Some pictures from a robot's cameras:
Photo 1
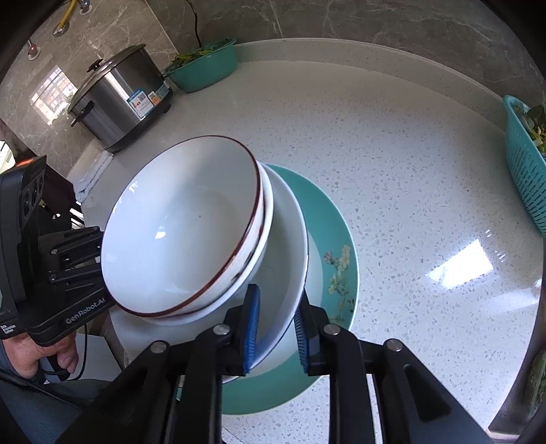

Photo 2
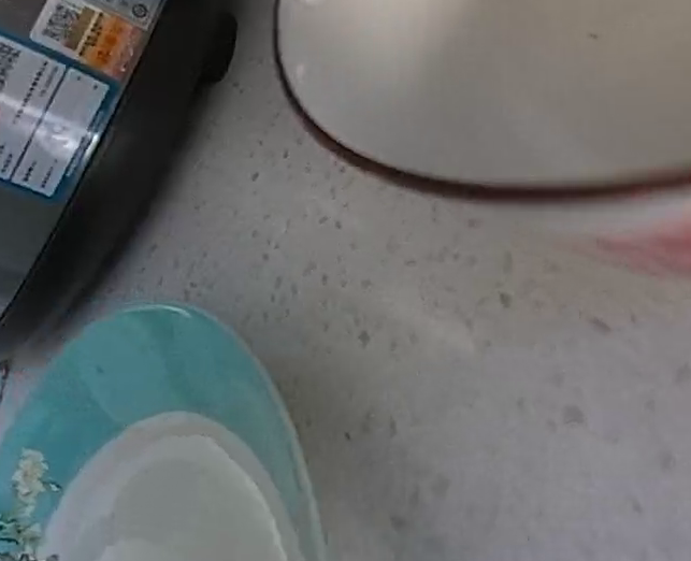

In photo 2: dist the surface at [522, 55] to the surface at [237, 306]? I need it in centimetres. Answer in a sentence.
The distance is about 9.8 cm.
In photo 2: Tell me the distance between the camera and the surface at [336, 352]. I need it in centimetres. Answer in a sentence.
That's 14.6 cm.
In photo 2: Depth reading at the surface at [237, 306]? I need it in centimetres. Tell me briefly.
Somewhere near 17.7 cm.
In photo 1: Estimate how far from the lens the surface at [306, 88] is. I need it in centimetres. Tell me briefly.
26.5 cm or so.
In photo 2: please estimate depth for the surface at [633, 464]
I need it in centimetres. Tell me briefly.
Close to 9.5 cm.
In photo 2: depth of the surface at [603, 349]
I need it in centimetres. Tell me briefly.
Approximately 10.6 cm.
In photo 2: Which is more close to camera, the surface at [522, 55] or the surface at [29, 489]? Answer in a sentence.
That would be the surface at [522, 55].
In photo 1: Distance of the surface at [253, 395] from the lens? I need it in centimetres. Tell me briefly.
Roughly 10.2 cm from the viewpoint.
